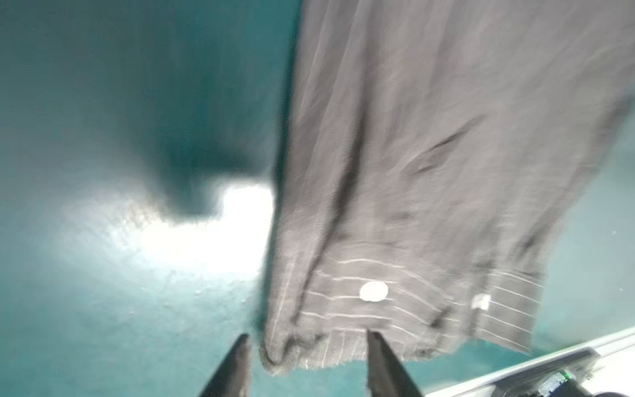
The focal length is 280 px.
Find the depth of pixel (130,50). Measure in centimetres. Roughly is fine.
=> 9 centimetres
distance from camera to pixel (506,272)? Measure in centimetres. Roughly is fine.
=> 21 centimetres
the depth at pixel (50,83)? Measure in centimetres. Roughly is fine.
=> 9 centimetres
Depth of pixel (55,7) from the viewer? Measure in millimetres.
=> 80 millimetres
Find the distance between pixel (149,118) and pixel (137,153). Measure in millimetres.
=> 14 millimetres
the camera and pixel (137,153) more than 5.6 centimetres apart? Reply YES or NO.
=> YES
